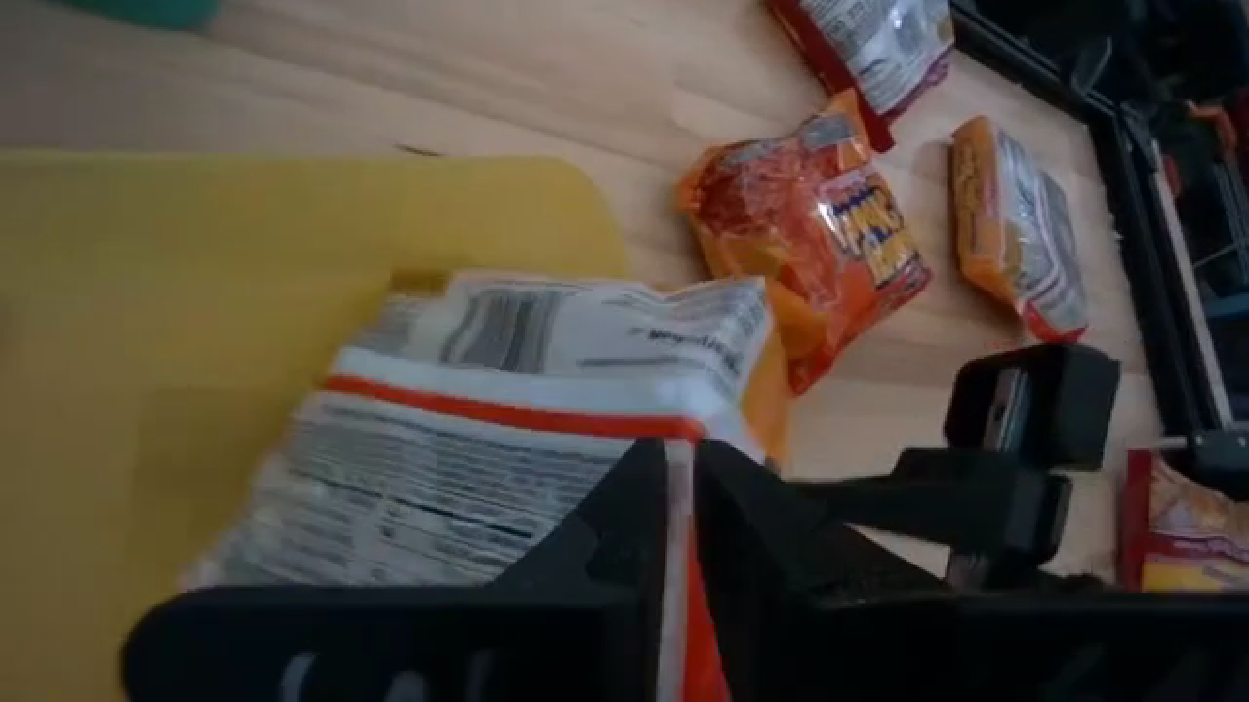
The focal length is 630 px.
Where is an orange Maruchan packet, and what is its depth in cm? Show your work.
Pixel: (787, 201)
Endpoints: (762, 140), (850, 342)
Size in the image = √((850 − 762)² + (342 − 140)²) = 220 px
Real size ≈ 9.9 cm
Distance = focal length × real size / size in the image = 630 × 9.9 / 220 = 28.4 cm
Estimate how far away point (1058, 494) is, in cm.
18.1
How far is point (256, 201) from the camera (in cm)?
19.5
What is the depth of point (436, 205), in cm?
22.8
